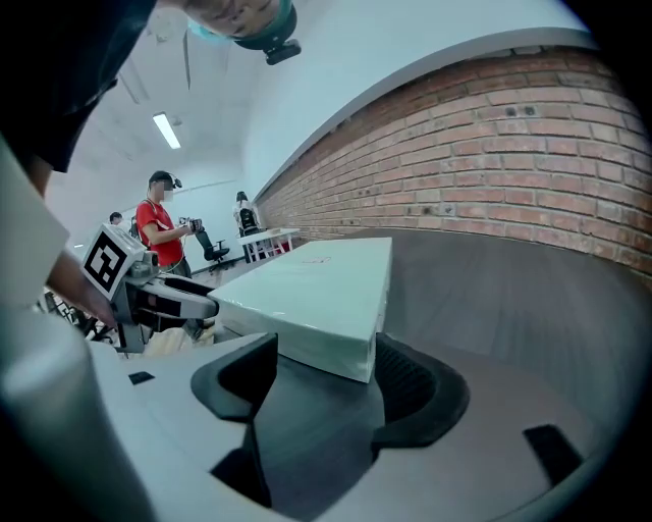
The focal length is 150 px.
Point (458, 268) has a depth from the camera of 267 mm.
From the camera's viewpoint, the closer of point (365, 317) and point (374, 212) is point (365, 317).
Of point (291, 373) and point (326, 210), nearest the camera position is point (291, 373).
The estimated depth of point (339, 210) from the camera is 1105 mm.
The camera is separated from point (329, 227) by 1278 mm.
